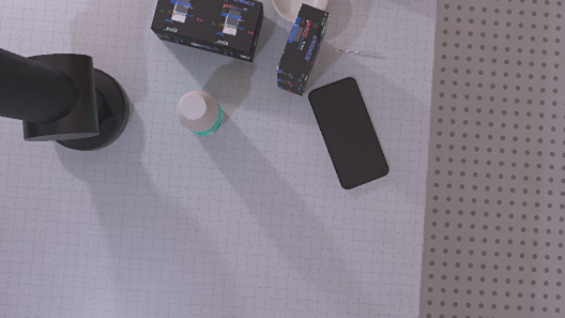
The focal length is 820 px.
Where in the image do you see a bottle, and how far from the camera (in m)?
(200,112), 0.972 m

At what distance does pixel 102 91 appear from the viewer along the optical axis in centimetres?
109.0

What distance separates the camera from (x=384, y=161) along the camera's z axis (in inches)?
43.86

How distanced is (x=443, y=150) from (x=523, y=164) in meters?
0.193

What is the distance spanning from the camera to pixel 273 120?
1124 mm

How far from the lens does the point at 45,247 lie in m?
1.118

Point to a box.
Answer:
(208,19)

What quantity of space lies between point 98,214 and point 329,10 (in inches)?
16.40

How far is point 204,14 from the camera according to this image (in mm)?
1050

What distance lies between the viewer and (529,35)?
1.901 m

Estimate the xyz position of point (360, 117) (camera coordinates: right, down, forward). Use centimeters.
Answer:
(10.6, -5.7, 111.6)

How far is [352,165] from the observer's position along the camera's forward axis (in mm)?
1114

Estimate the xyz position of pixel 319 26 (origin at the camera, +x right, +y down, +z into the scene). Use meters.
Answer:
(0.043, -0.155, 0.954)

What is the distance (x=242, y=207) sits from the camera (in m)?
1.120
